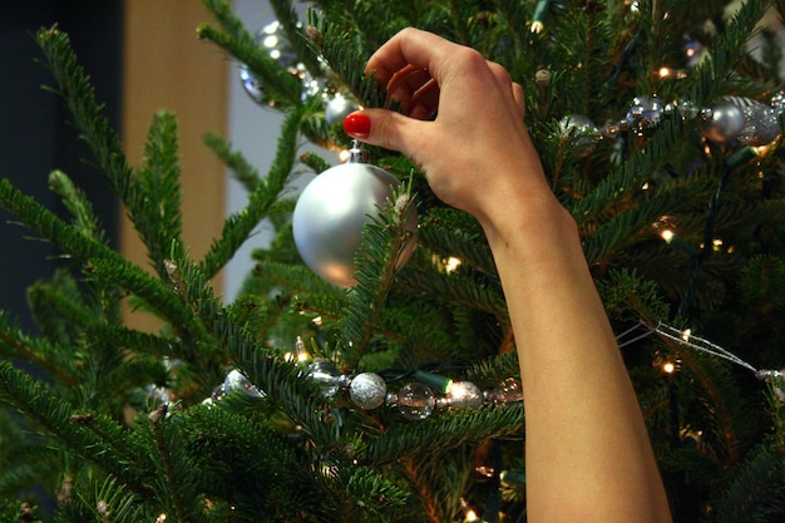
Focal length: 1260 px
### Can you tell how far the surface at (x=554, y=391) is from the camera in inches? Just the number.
24.1

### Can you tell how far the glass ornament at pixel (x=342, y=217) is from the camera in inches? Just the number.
27.7

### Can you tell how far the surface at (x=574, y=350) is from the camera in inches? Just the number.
24.2

